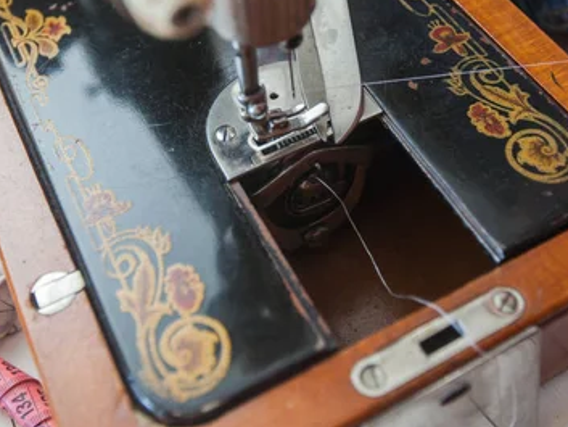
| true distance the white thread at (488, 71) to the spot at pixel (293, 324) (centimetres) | 12 |
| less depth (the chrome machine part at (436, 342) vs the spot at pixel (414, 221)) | chrome machine part at (436, 342) |
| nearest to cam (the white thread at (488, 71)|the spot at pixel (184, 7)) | spot at pixel (184, 7) |
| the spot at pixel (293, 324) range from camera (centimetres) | 40 |
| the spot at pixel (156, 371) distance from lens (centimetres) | 39 |
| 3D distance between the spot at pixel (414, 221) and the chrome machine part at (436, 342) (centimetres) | 9 |
